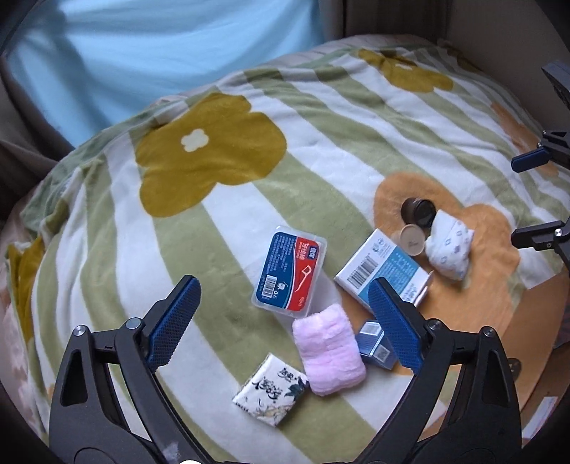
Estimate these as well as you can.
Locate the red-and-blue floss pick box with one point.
(291, 273)
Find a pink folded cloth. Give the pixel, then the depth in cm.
(330, 350), 17.2 centimetres
